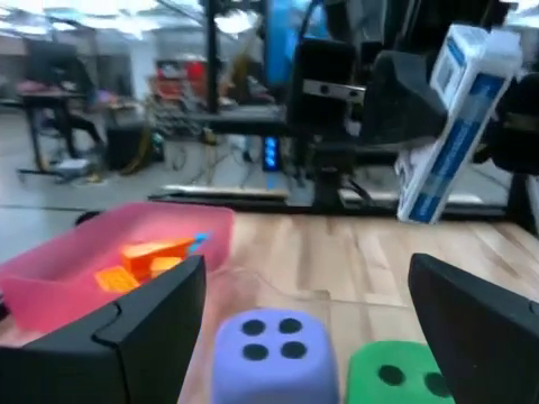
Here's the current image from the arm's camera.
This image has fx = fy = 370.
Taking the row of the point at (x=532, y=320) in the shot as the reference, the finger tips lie above it.
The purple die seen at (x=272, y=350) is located 6 in from the end effector's fingertips.
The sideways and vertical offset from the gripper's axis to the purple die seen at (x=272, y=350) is 1 in to the left and 5 in down.
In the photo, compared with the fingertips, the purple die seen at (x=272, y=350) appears lower.
